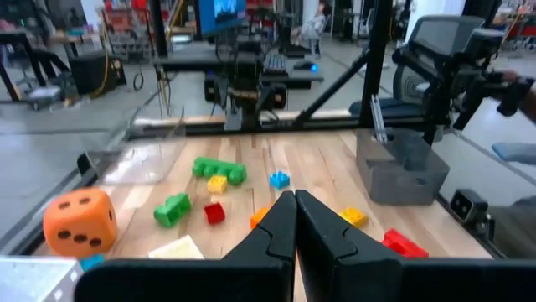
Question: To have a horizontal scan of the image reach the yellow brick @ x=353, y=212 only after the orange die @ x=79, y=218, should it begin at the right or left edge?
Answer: Left

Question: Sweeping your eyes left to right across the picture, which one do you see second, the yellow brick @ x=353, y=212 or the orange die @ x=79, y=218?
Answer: The yellow brick

